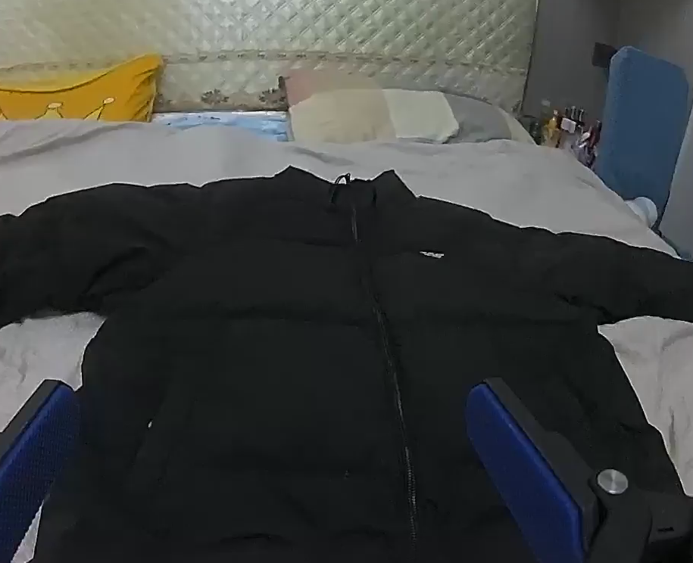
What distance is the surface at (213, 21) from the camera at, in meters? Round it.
around 1.09 m
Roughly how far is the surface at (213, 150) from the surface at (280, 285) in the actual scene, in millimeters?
around 452 mm
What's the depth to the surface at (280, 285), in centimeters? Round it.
around 51 cm
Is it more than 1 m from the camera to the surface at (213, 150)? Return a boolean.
false
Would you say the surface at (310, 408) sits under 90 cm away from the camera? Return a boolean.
true
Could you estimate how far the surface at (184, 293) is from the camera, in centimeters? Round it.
around 48 cm
